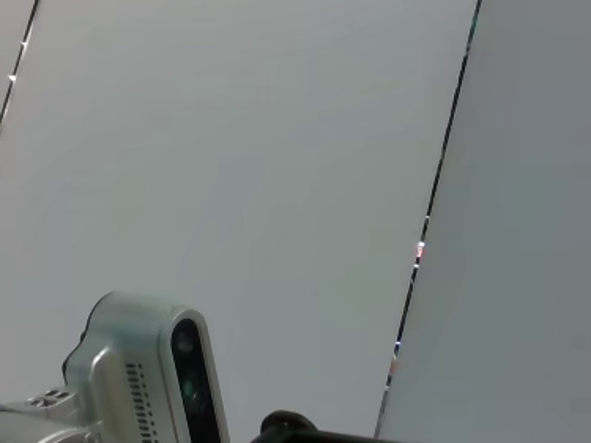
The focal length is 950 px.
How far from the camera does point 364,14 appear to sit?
2.945 feet

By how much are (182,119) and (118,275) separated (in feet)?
0.47

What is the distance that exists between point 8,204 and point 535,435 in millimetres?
448

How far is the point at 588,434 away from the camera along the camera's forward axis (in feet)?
2.23

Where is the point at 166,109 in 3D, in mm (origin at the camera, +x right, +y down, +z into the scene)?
(-109, -95, 818)

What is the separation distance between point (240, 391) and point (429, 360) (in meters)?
0.17

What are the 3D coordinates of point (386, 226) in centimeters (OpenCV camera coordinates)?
(8.7, 0.4, 90.1)

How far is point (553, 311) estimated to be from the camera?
74.4 centimetres

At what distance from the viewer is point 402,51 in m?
0.91

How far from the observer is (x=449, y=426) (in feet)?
2.65

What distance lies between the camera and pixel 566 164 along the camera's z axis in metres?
0.78

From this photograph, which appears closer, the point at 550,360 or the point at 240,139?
the point at 550,360

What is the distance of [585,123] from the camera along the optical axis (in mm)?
776

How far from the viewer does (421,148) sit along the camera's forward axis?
919mm

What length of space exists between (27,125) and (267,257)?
230 millimetres

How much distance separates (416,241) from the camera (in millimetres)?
913

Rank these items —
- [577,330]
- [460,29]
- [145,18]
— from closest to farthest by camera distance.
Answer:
[577,330] < [145,18] < [460,29]

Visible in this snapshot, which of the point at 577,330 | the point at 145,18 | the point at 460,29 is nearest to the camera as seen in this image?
the point at 577,330

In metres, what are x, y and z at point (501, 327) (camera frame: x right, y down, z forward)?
(0.172, 0.088, 0.788)

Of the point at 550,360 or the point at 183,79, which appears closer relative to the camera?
the point at 550,360

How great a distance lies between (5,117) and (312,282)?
0.30 m

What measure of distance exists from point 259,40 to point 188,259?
20.5 cm
